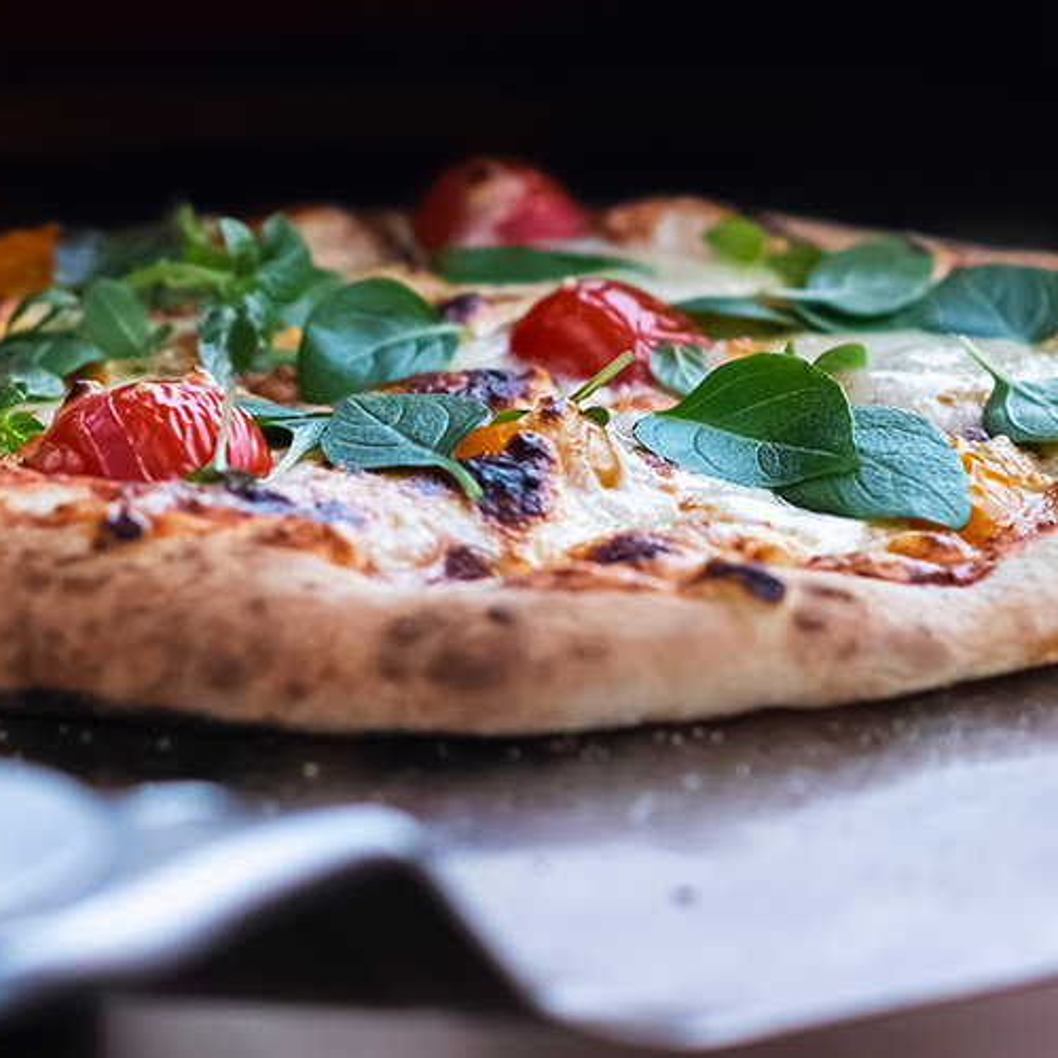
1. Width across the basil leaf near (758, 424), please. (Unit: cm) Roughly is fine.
2 centimetres
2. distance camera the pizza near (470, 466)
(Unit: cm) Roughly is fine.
42 centimetres
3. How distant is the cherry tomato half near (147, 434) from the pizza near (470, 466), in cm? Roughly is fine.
5 centimetres
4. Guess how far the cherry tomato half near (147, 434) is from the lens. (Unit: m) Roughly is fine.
0.42 metres
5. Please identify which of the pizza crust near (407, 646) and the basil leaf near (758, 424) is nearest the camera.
the pizza crust
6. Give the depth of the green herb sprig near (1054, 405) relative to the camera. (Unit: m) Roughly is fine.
0.44 metres
